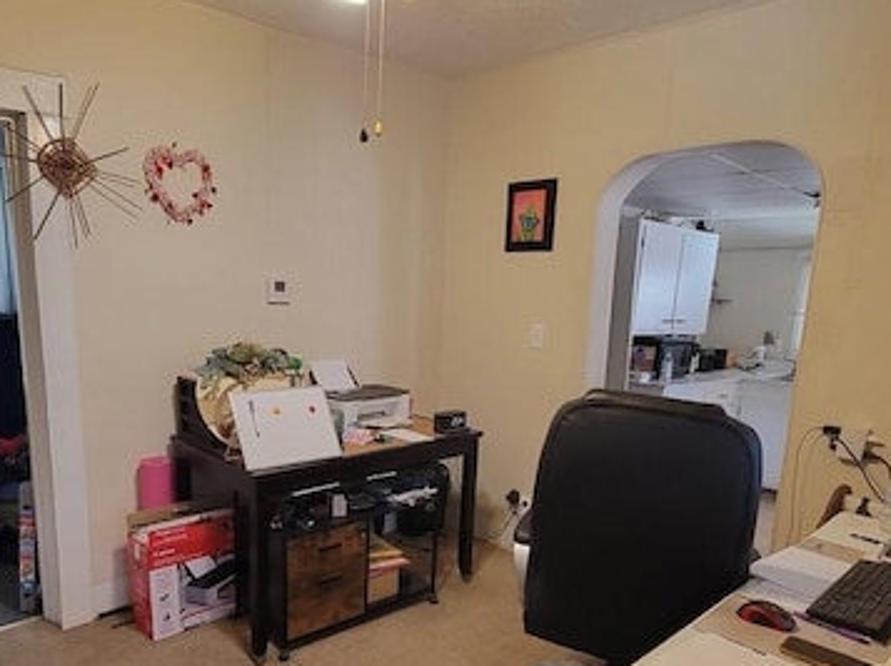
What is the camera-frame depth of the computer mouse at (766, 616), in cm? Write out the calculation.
Opposite edges: (738, 607), (796, 624)
True span across the view ≈ 12.7 cm
Span in pixels = √((796 - 738)² + (624 - 607)²) = 60 px
Focal length ≈ 650 px
Distance from the camera = focal length × true span / span in pixels = 650 × 12.7 / 60 = 137.6 cm
